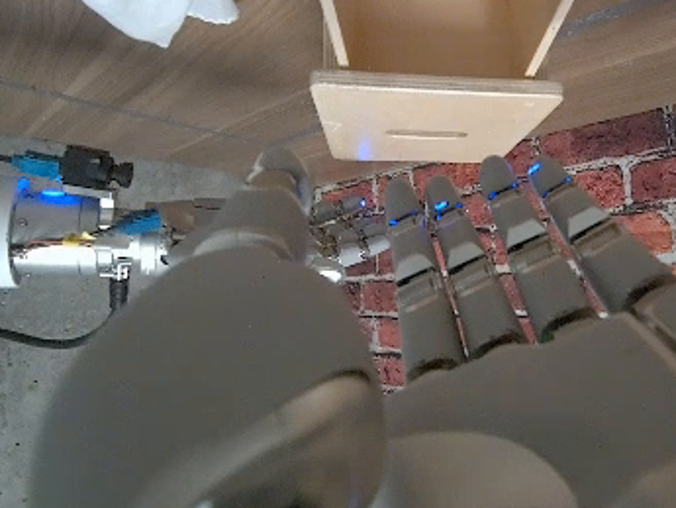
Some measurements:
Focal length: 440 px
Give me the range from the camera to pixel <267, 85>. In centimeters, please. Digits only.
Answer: 52.6
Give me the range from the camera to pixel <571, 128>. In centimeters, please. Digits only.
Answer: 59.1
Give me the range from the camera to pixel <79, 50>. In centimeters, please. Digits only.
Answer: 48.5
